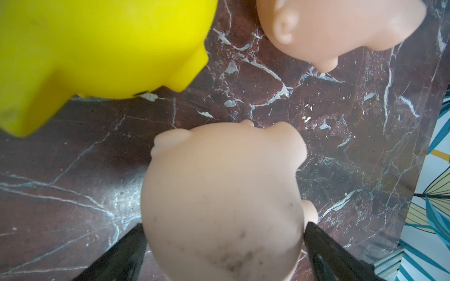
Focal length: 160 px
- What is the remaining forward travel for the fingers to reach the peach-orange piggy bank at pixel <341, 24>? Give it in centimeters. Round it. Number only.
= 6
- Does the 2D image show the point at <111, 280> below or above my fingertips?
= below
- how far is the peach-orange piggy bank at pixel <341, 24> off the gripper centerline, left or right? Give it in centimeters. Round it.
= right by 7
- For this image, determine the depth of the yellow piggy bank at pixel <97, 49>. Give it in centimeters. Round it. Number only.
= 5
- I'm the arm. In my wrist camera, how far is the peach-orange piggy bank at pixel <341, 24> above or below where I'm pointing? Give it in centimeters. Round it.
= up by 10
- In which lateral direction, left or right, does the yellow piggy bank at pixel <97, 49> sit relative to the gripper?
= left
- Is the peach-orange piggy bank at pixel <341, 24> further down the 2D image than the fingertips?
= no
